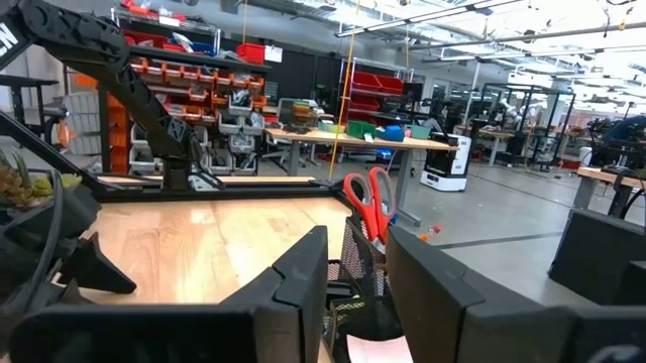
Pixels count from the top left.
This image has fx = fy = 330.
1. Depth check: is pixel (203, 122) in front of pixel (371, 33) from the camera's point of view? Return a boolean.
True
2. Is pixel (565, 197) at a shallower depth than pixel (215, 182)? Return a boolean.
False
3. Report the depth value at pixel (24, 47).
0.32 metres.
4. Range to pixel (365, 144)?
2.55 metres.
5. What's the distance to pixel (324, 130) from the camera position?
2.86 metres.
6. Tell me the distance between pixel (215, 182) and pixel (371, 33).
5.56 metres.
7. What's the spatial distance between pixel (24, 47) and pixel (565, 197)?
6.06 metres.
